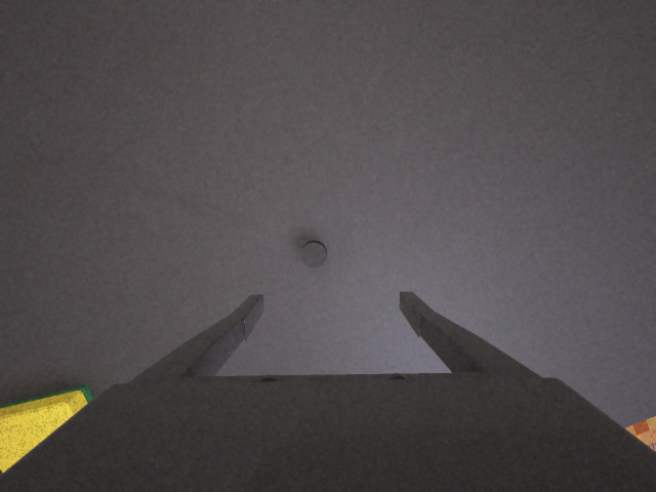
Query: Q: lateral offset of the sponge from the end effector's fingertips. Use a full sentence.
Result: With respect to the gripper tips, the lateral displacement of the sponge is 28.9 cm left.
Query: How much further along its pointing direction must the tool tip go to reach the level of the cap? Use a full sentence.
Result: For the fingertips to be even with the cap, the arm must advance 8.4 cm.
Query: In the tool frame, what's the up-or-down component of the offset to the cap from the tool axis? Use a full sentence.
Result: Looking through the wrist camera, the vertical separation between the gripper's forward line and the cap is 1.4 cm up.
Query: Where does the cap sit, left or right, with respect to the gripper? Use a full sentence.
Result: The side of the gripper that the cap is on is the left.
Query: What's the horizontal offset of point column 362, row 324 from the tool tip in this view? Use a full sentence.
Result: The side-to-side move that centers the gripper on point column 362, row 324 is 3.2 cm right.
